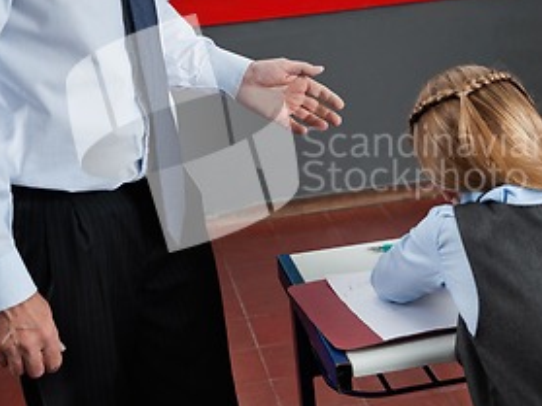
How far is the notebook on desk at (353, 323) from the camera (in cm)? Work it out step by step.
Edges: (309, 320), (447, 293)
True size ≈ 21.4 cm
Size in the image = √((447 − 309)² + (320 − 293)²) = 141 px
Focal length ≈ 1080 px
Depth = focal length × true size / size in the image = 1080 × 21.4 / 141 = 163.9 cm
